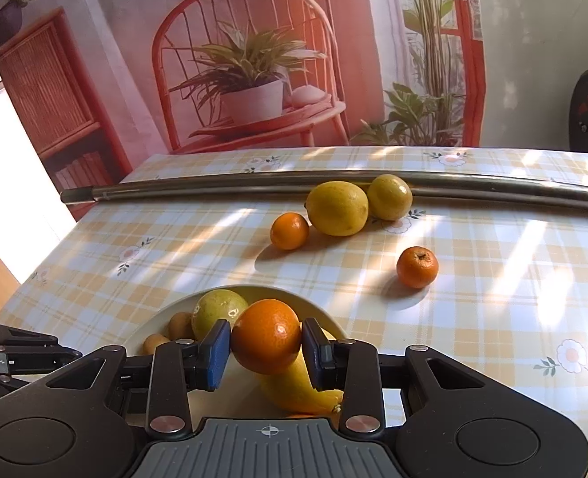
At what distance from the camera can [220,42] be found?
0.602 meters

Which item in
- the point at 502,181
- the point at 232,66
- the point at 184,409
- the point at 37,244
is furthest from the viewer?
the point at 37,244

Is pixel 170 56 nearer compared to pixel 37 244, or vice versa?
pixel 170 56

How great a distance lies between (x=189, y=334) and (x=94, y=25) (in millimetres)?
654

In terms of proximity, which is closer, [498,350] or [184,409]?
[184,409]

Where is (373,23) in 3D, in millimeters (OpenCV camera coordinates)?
(201, -518, 663)

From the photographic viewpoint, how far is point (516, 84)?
1.046 metres

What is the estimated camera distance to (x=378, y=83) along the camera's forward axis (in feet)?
2.515

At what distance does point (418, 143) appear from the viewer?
2.932 feet

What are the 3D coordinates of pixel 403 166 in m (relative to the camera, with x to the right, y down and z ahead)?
(0.150, -0.099, 0.427)

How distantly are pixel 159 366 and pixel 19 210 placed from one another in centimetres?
133.2

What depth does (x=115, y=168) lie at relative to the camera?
0.681 metres

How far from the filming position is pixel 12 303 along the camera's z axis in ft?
1.179

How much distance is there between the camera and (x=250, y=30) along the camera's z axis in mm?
603

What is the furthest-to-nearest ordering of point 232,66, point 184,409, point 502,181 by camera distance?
1. point 232,66
2. point 502,181
3. point 184,409

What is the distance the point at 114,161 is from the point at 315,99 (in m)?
0.494

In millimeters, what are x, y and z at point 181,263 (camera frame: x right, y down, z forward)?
(-126, 27, 356)

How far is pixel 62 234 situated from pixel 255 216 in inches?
46.04

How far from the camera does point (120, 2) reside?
477mm

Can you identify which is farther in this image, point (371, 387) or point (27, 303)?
point (27, 303)

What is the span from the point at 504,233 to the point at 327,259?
189 millimetres

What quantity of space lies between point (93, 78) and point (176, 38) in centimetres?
19.5

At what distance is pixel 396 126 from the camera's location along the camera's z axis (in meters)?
0.854
